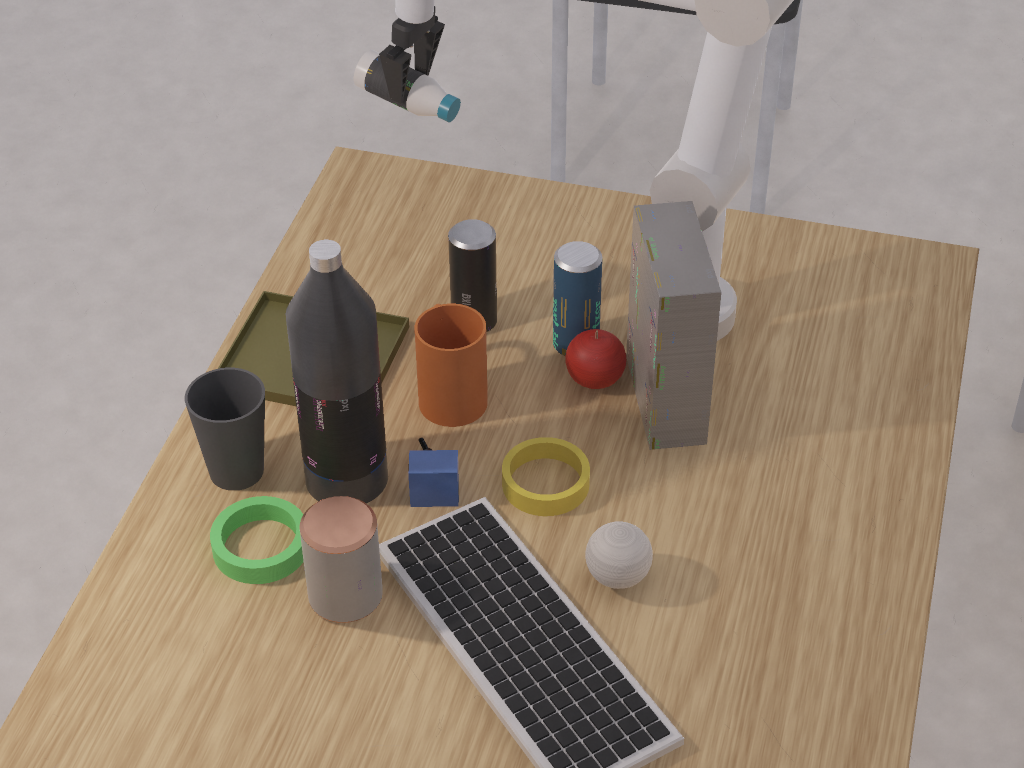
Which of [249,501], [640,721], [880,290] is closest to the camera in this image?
[640,721]

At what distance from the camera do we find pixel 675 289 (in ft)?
6.04

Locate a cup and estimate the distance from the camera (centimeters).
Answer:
(233,438), 187.6 centimeters

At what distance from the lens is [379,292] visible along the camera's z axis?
2175 millimetres

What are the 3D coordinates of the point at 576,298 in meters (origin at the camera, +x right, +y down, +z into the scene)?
(0.071, -0.094, 2.022)

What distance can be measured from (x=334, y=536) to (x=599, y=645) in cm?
27.5

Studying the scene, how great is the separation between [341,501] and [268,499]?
0.15m

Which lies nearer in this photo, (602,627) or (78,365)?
(602,627)

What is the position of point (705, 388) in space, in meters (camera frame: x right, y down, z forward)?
(0.203, 0.005, 1.928)

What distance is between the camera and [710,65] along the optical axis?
1865 millimetres

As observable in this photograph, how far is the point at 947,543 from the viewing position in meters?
2.85

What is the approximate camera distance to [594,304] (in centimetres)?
203.8

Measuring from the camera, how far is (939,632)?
2.72 meters

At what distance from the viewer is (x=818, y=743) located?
170.2 centimetres

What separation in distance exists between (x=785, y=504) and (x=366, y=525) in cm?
45.6

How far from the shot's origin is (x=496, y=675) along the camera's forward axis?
174.0cm

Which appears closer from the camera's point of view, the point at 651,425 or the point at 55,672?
the point at 55,672

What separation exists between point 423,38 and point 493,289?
0.30 meters
